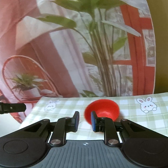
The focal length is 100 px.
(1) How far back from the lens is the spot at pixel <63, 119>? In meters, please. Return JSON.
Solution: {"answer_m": 0.09}
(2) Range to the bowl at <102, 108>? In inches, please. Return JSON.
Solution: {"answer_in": 14}
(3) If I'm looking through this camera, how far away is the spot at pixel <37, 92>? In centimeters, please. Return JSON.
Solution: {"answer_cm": 61}
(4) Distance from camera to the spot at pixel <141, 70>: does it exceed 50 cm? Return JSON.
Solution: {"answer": false}
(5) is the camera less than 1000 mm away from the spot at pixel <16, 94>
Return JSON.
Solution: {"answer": true}
